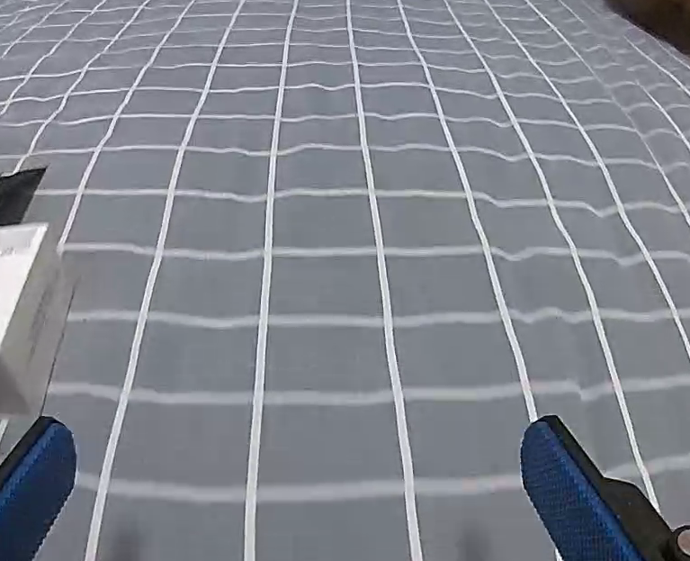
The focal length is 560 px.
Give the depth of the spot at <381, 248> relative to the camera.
Approximately 0.247 meters
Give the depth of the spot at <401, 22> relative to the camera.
Approximately 0.449 meters
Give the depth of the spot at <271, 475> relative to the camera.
Approximately 0.169 meters
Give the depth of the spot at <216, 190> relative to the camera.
Approximately 0.268 meters
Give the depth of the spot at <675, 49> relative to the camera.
Approximately 0.481 meters
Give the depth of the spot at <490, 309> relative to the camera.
Approximately 0.227 meters
